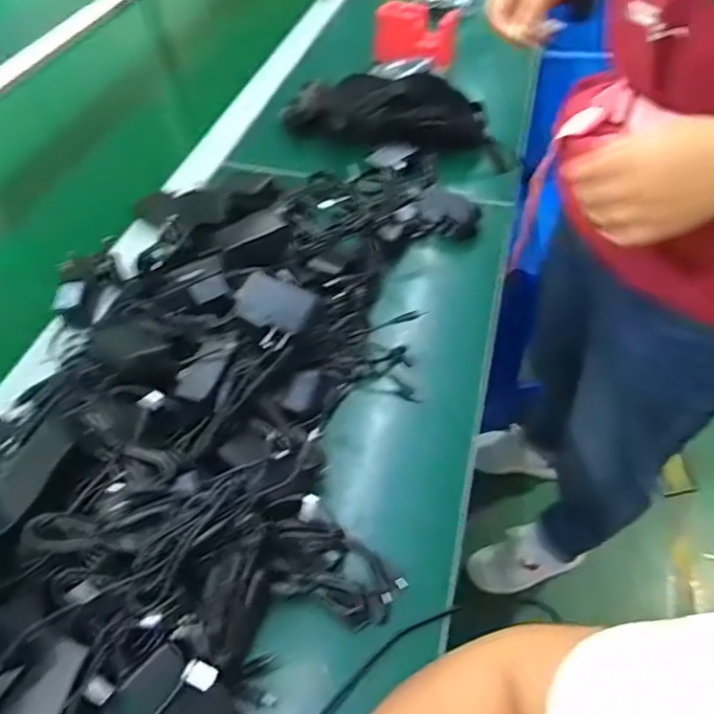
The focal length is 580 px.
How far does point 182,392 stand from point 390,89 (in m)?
0.61

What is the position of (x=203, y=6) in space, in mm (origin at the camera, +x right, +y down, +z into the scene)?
(-349, -798, 1319)

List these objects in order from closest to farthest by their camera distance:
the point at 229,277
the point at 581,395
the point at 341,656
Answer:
1. the point at 341,656
2. the point at 229,277
3. the point at 581,395

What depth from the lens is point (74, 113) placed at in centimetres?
117.4

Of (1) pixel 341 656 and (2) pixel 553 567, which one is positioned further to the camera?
(2) pixel 553 567

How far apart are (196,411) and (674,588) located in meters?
1.12

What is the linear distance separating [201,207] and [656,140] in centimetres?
48.1

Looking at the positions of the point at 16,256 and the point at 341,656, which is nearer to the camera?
the point at 341,656

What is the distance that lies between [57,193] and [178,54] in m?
0.44

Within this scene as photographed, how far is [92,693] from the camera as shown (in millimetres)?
364

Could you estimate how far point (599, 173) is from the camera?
46.9cm

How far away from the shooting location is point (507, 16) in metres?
0.62

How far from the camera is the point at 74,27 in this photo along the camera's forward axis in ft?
3.50

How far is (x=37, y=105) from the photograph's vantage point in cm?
110.4

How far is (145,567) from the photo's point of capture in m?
0.37

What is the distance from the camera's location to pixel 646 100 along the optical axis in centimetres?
53.3

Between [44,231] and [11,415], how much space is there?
31.24 inches

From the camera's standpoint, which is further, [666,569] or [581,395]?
[666,569]

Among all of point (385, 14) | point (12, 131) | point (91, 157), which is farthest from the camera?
point (91, 157)

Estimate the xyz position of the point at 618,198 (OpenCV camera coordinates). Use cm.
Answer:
(21.0, -12.7, 46.7)

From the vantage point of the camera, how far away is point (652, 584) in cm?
117.4

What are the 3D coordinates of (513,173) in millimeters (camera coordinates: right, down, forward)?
(211, -247, 783)

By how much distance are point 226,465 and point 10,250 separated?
0.92 m
